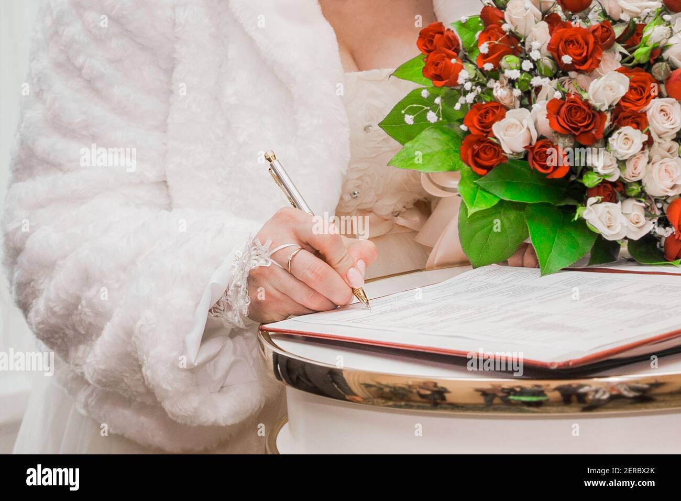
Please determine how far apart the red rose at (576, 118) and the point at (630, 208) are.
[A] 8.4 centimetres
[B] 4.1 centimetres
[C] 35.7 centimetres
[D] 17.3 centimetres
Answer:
[A] 8.4 centimetres
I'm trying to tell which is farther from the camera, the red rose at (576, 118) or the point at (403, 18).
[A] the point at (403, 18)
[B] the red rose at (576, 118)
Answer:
[A] the point at (403, 18)
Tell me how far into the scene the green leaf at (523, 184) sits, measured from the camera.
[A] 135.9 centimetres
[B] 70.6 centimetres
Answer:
[B] 70.6 centimetres
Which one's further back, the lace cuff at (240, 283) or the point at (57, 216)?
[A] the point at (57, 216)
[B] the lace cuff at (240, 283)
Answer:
[A] the point at (57, 216)
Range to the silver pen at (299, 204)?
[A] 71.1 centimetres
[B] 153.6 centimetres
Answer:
[A] 71.1 centimetres
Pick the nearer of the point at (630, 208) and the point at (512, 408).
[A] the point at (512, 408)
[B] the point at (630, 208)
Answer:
[A] the point at (512, 408)
